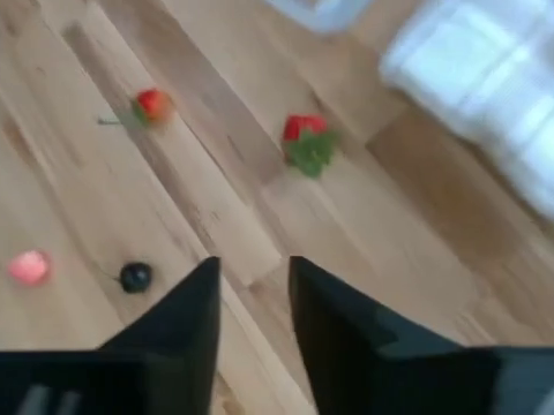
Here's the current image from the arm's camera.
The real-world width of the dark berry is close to 2.5 cm.
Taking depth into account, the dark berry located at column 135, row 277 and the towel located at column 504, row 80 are 25.8 cm apart.
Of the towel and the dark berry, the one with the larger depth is the dark berry.
